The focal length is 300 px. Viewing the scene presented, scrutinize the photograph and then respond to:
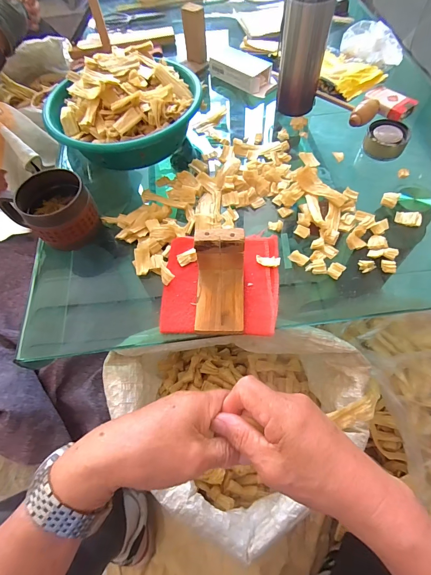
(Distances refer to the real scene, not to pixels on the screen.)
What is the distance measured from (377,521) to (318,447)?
0.055m

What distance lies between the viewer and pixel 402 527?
20.3 centimetres

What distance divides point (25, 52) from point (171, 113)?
719 millimetres

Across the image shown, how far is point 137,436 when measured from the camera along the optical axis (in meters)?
0.226

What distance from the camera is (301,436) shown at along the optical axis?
227 millimetres

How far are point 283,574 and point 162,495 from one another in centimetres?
43.7

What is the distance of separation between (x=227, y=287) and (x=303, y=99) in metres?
0.430

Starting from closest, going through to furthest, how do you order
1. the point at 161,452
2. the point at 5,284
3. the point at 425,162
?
the point at 161,452 < the point at 5,284 < the point at 425,162

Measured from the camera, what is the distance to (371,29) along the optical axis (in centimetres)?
65.6

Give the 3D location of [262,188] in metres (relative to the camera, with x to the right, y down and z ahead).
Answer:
(0.077, -0.162, 0.499)

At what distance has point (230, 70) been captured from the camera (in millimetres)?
659

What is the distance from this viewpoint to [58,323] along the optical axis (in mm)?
486

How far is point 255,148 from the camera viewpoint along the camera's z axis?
550 mm

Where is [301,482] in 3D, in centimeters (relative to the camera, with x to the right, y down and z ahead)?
(6.2, 14.2, 22.1)

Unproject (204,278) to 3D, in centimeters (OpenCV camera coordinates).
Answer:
(-1.5, -1.2, 40.5)

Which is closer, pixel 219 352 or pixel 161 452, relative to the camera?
pixel 161 452

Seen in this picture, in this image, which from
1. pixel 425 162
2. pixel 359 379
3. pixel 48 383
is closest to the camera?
pixel 359 379

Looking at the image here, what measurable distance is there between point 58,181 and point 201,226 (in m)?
0.238

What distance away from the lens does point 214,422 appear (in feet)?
0.864

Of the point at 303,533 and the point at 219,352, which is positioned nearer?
the point at 219,352

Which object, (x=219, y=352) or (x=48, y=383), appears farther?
(x=48, y=383)

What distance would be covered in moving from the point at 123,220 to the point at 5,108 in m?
0.449

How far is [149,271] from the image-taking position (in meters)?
0.435
